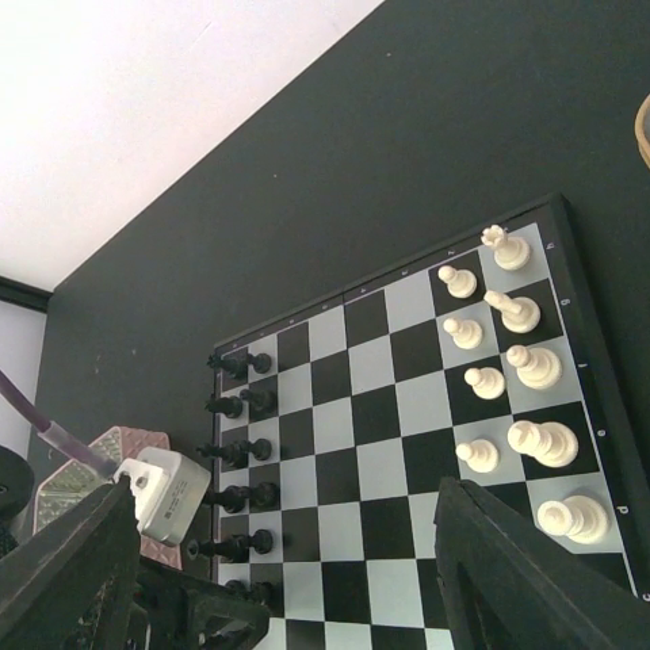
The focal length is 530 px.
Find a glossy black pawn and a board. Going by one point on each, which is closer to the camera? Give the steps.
Glossy black pawn: at (232, 549), depth ≈ 35.5 cm
Board: at (377, 409), depth ≈ 31.3 cm
Depths: 31.3 < 35.5
Closer: board
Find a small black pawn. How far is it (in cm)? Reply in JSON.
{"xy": [229, 406], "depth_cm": 39.7}
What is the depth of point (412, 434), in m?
0.292
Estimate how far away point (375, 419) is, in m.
0.312
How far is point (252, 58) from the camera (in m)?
0.525
